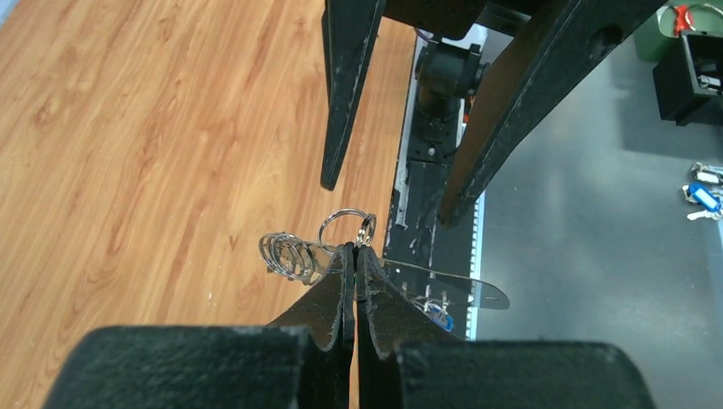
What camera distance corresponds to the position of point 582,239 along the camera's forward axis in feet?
1.789

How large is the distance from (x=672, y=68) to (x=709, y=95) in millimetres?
81

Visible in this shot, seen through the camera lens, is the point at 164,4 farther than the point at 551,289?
Yes

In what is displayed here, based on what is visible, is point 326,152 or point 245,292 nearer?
point 326,152

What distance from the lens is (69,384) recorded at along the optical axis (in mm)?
31

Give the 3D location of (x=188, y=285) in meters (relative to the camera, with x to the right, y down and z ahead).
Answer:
(-0.225, 0.106, 0.507)

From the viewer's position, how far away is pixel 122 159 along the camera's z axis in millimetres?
574

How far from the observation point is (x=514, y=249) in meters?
0.537

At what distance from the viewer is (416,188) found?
1.862ft

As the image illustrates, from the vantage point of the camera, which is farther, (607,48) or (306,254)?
(306,254)

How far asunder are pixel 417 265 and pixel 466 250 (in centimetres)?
7.0

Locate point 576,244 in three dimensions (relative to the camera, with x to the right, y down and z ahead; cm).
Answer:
(29.7, 5.5, 54.3)

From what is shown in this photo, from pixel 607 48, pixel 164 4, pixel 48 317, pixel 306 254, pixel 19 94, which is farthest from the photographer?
pixel 164 4

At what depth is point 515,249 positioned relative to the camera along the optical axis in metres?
0.537

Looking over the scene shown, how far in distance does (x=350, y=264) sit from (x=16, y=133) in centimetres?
70.9

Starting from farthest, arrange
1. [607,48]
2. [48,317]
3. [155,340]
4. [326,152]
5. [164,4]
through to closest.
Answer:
[164,4], [48,317], [326,152], [607,48], [155,340]

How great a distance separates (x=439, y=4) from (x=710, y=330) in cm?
60.2

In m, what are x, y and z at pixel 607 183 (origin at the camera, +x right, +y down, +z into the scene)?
(0.365, -0.032, 0.580)

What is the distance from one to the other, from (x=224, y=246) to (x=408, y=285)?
0.828 ft

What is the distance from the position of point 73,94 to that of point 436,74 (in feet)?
1.848

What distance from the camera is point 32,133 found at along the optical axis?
586 millimetres

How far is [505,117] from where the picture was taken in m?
0.125

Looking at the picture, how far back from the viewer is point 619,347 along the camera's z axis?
493 millimetres
